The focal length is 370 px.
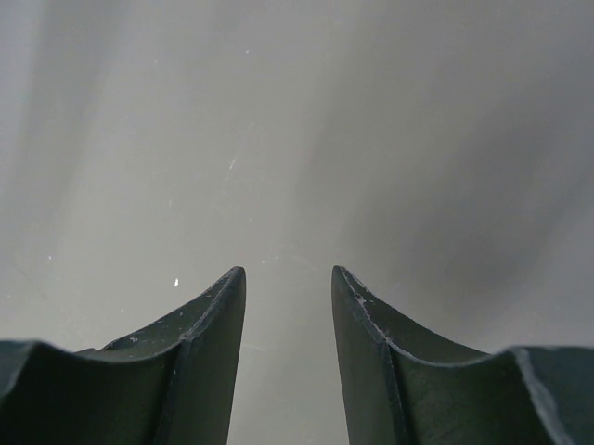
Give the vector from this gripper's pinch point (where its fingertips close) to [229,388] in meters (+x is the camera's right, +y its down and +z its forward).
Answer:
(-0.017, 0.030, -0.039)

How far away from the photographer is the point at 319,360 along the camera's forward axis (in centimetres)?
22.6

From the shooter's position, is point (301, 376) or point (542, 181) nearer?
point (542, 181)

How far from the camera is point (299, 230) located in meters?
0.220

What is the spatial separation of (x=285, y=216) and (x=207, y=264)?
0.237 ft

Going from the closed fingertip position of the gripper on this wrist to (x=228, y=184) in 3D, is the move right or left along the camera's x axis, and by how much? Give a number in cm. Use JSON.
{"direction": "left", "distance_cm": 4.1}

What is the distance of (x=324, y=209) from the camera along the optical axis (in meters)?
0.212

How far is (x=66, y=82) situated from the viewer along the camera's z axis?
29.5cm

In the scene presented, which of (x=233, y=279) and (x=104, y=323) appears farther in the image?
(x=104, y=323)

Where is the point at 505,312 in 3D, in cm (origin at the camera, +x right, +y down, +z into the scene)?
(10.3, 4.3, 17.7)

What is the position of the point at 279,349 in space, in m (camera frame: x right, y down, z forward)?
(-0.011, 0.081, 0.238)

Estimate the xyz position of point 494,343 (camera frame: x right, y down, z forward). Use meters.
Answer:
(0.099, 0.059, 0.181)

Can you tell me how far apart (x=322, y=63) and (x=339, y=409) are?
20.6cm

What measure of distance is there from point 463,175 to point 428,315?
0.075 m

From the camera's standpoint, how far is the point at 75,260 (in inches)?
12.61

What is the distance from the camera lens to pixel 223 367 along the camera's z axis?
9.8 centimetres

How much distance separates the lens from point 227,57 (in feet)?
0.742

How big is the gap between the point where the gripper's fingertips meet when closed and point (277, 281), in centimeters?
8.5

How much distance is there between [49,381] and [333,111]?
190 mm

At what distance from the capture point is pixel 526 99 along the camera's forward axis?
0.162 meters

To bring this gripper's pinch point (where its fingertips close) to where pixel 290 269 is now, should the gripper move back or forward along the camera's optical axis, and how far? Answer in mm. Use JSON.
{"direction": "forward", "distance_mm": 78}

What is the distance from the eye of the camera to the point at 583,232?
0.159 m

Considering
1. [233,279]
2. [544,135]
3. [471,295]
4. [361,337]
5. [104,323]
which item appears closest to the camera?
[361,337]

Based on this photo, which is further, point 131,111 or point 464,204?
point 131,111

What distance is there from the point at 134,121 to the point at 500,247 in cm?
25.4

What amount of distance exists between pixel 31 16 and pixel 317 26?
266 mm

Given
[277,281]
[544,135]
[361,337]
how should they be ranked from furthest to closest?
[277,281]
[544,135]
[361,337]
